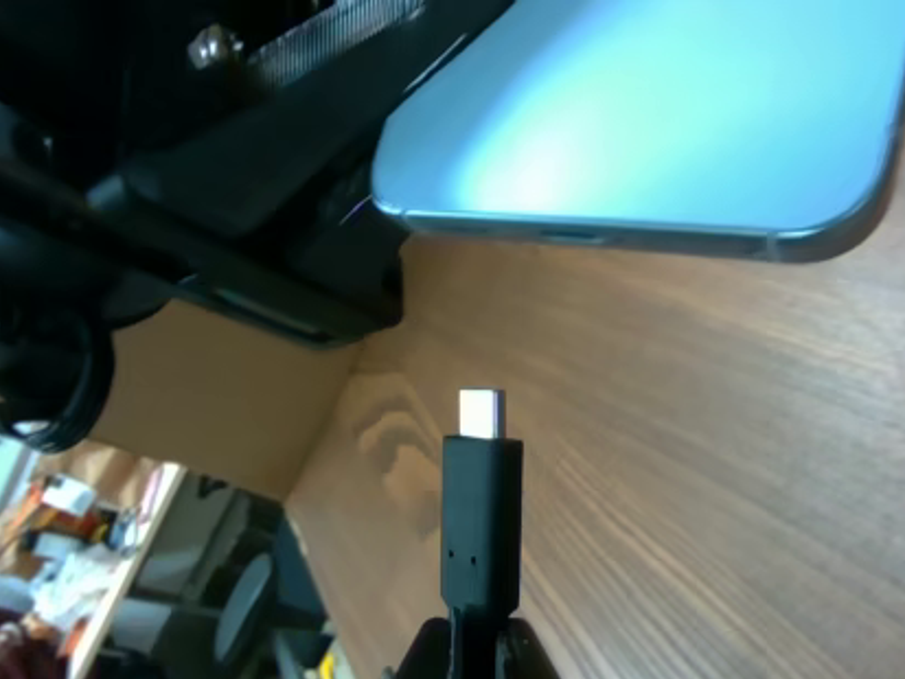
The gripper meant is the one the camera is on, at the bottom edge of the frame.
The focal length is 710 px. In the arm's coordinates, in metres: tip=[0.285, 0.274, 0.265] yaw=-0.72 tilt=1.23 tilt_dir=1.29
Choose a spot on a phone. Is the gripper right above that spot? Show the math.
Phone: at (645, 123)
Spot straight below the gripper: right of the image
Gap right in the image ≈ 0.047 m (measured in the arm's xy plane; from this camera angle, the point appears left of the landing spot)
Gap up in the image ≈ 0.051 m
Image right, in the arm's axes = (cos(yaw), sin(yaw)) = (cos(-0.72), sin(-0.72)) = (0.752, -0.659)
Image up, in the arm's axes = (-sin(yaw), cos(yaw)) = (0.659, 0.752)
Move = gap right × image right + gap up × image up = 0.047 × (0.752, -0.659) + 0.051 × (0.659, 0.752) = (0.069, 0.007) m
Target = tip + move = (0.285, 0.274) + (0.069, 0.007) = (0.354, 0.281) m
Length of the move = √(0.069² + 0.007²) = 0.069 m
Lined up (within 0.02 m)? 0.069 ≥ 0.02, so no
